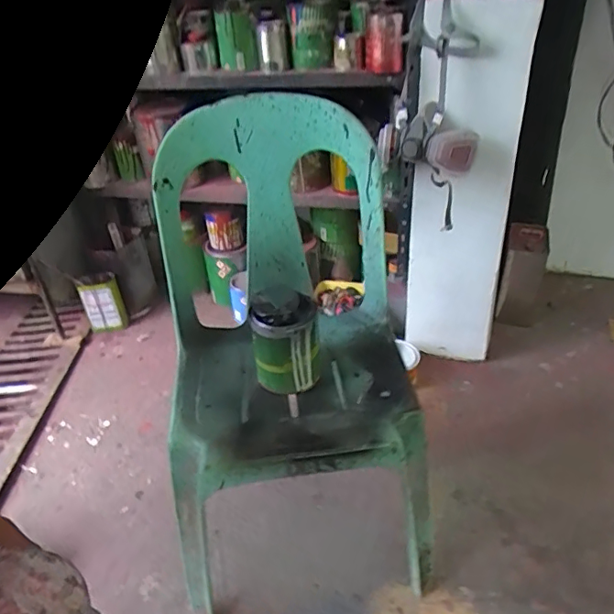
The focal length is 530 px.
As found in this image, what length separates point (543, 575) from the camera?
0.982 metres

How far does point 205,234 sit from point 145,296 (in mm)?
315

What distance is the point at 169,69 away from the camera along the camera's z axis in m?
1.496

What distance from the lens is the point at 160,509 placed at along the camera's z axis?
47.09 inches

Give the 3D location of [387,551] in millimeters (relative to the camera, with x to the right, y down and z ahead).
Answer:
(156, 474, 1036)

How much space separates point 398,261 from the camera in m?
1.498

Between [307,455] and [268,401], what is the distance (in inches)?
5.86

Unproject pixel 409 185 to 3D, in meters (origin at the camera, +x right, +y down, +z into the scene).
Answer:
(0.262, -0.311, 1.367)

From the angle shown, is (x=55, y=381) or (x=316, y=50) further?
(x=55, y=381)

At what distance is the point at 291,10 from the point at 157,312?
3.367 feet

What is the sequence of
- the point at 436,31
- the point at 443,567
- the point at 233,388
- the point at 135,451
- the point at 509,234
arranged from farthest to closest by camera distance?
1. the point at 509,234
2. the point at 135,451
3. the point at 436,31
4. the point at 443,567
5. the point at 233,388

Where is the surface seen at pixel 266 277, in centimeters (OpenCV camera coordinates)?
(-7.9, -5.8, 103.7)

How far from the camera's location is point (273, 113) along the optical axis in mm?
981

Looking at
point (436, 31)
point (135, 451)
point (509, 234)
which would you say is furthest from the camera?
point (509, 234)

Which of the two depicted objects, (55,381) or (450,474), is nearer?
(450,474)

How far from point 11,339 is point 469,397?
4.993ft

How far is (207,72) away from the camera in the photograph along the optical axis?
146.0 centimetres

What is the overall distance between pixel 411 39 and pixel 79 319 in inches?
51.51

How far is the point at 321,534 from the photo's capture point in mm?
1117

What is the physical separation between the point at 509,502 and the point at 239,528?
0.572m

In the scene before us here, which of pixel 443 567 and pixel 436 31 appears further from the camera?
pixel 436 31

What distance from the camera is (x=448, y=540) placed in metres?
1.057

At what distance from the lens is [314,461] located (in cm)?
74.4
